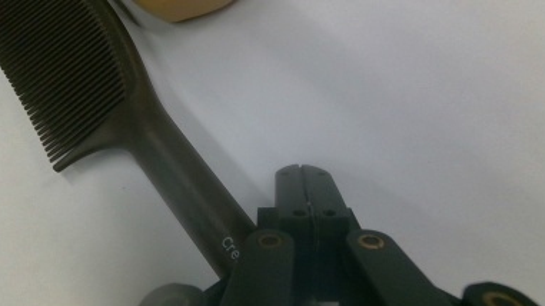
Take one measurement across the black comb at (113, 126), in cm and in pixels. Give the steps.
Actual size ≈ 4.5 cm
Edge pixels: (54, 165), (156, 99)
Size in the image = √((156 - 54)² + (165 - 99)²) = 121 px
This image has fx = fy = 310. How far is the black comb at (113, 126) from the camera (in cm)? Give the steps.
Depth = focal length · actual size / size in the image = 310 · 4.5 / 121 = 11.5 cm
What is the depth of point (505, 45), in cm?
12.8
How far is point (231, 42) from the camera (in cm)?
13.1
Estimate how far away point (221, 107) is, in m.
0.122
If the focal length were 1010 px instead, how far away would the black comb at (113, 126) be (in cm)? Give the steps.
Depth = focal length · actual size / size in the image = 1010 · 4.5 / 121 = 37.6 cm
